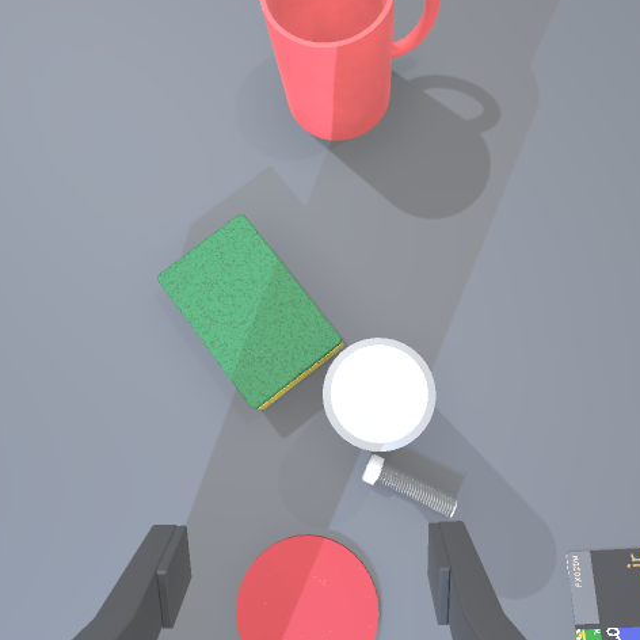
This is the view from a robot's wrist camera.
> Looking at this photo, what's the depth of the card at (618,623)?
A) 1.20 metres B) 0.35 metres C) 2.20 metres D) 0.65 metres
B) 0.35 metres
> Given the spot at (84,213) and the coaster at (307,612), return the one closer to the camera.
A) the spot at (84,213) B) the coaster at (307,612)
B) the coaster at (307,612)
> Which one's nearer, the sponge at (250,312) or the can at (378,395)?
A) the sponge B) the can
B) the can
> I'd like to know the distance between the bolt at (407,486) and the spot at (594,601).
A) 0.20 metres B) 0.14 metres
B) 0.14 metres
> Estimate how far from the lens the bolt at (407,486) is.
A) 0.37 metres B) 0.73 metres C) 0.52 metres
A) 0.37 metres
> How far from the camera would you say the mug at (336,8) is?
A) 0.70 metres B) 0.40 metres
B) 0.40 metres
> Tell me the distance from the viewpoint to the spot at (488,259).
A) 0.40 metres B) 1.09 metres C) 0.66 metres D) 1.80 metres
A) 0.40 metres
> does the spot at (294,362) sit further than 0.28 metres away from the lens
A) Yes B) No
A) Yes
